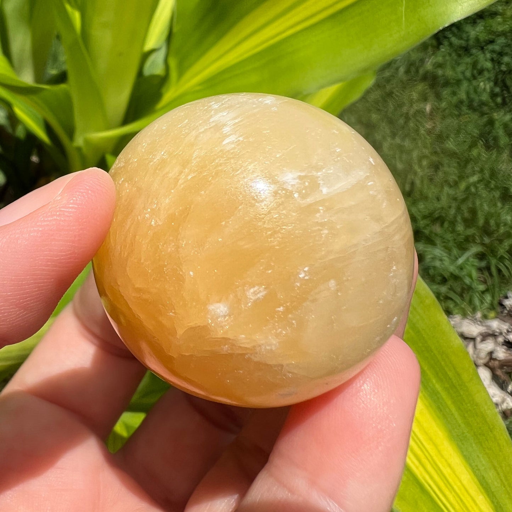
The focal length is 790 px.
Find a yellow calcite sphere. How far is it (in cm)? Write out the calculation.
Position in the image: (254, 249)
Edges: (139, 134), (367, 360)
Span in the image = sqrt((367 - 139)**2 + (360 - 134)**2) = 321 px
Physical span ~ 5.0 cm
Distance = focal length * physical span / span in the image = 790 * 5.0 / 321 = 12.3 cm
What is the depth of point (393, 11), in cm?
15.6
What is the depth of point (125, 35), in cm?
16.3
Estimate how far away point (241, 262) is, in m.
0.120
